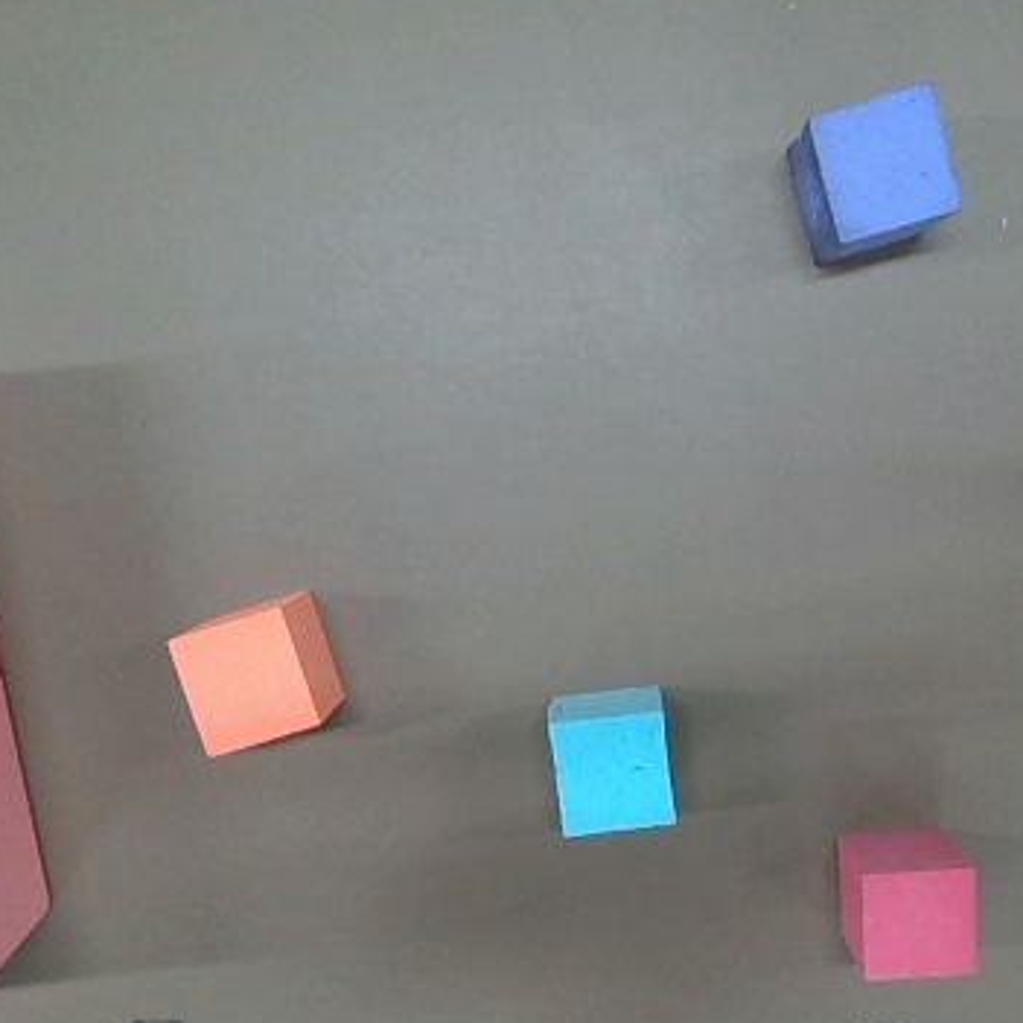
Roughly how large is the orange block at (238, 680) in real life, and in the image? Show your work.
Real size ≈ 7.4 cm
Opposite edges: (188, 697), (329, 652)
Apparent size = sqrt((329 - 188)^2 + (697 - 652)^2) = 148 px
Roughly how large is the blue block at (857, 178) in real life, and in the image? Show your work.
Real size ≈ 7.3 cm
Opposite edges: (796, 195), (948, 154)
Apparent size = sqrt((948 - 796)^2 + (195 - 154)^2) = 157 px
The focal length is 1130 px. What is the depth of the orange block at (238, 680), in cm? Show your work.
Depth = focal length * real size / apparent size = 1130 * 7.4 / 148 = 56.5 cm
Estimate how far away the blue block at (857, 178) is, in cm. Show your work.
Depth = focal length * real size / apparent size = 1130 * 7.3 / 157 = 52.5 cm
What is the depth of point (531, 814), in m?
0.63
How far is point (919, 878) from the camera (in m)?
0.58
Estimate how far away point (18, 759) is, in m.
0.62
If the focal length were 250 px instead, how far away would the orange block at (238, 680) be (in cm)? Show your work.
Depth = focal length * real size / apparent size = 250 * 7.4 / 148 = 12.5 cm
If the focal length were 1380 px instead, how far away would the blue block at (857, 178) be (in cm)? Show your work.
Depth = focal length * real size / apparent size = 1380 * 7.3 / 157 = 64.2 cm
